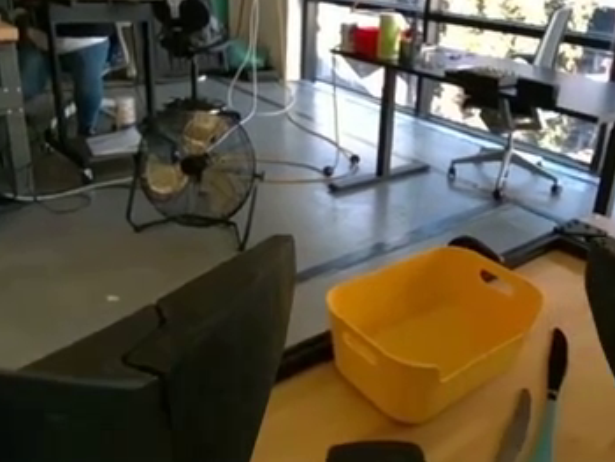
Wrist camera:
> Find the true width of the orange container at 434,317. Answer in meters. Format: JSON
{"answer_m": 0.155}
